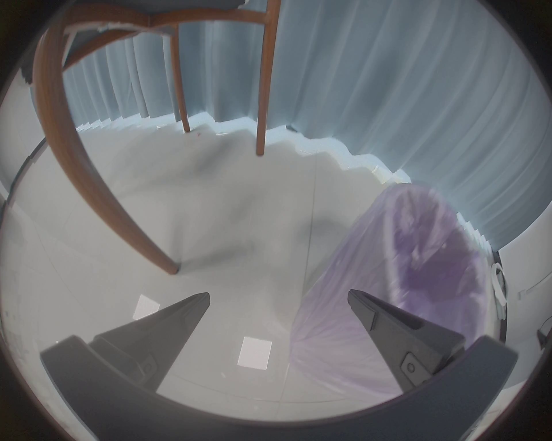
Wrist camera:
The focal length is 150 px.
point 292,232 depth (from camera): 0.36 m
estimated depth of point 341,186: 0.48 m
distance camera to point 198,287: 0.26 m
